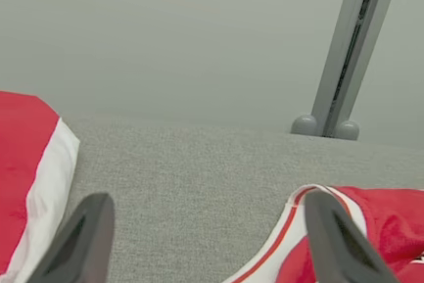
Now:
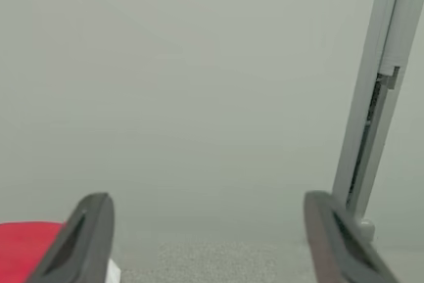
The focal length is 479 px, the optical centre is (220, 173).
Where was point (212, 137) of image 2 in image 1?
[192, 25]
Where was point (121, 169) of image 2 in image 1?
[93, 59]
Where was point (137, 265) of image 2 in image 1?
[101, 140]
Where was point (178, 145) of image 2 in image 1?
[154, 33]
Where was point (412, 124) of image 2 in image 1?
[407, 18]
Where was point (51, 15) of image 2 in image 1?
out of view
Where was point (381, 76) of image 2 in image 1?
out of view
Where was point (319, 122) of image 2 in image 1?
[308, 12]
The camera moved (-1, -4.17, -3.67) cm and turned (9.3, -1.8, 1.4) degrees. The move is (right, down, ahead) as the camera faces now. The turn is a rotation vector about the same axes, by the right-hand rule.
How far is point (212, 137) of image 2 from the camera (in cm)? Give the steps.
Same point in image 1: (192, 25)
Lens distortion: small
With the camera's turn undone = (192, 25) rotated by (-9.3, 1.8, -1.4) degrees = (205, 107)
Disparity in y = 107 − 137 = -30 px
Pixels from centre = 107 − 173 = -66 px
Depth = (focal length × move down − pixels from centre × move ahead) / disparity = (479 × (-4.17) − (-66) × (-3.67)) / (-30) = (-1997.43 − 242.22) / (-30) = -2239.65 / (-30) = 74.7 cm
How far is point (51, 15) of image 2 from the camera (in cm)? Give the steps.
Same point in image 1: out of view, so can't triangulate
Depth ≈ 66.2 cm
